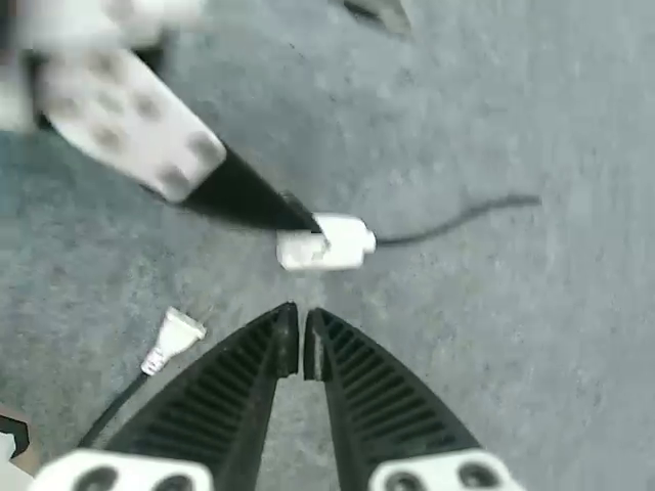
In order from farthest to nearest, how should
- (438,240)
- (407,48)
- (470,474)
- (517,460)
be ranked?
(517,460) > (438,240) > (407,48) > (470,474)

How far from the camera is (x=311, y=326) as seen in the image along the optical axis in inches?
5.02

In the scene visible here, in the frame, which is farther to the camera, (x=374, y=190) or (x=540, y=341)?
(x=540, y=341)

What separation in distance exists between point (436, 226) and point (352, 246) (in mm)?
68

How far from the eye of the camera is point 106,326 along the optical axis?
0.258m

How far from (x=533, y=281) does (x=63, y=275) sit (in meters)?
0.305

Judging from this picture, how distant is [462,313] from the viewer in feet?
1.071

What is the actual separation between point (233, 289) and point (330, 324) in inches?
6.31

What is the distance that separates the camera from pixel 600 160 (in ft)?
1.104

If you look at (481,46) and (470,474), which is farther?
(481,46)

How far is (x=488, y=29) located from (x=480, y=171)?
0.088 m

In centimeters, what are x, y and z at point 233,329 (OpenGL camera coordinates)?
(-6.3, -5.1, -27.9)

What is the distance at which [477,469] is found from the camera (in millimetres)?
75

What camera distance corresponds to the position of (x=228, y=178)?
0.124 metres

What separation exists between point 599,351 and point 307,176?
0.280m

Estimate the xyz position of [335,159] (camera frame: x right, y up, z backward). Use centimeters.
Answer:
(-0.1, 5.2, -27.7)

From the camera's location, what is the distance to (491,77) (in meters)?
0.297

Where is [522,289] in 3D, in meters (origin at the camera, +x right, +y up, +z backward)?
(0.135, -0.032, -0.338)

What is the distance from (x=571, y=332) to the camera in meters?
0.361

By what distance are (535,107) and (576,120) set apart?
3.6cm

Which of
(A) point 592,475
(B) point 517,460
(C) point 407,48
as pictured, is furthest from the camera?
(A) point 592,475

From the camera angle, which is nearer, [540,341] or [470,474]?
[470,474]

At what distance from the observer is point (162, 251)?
0.258 meters
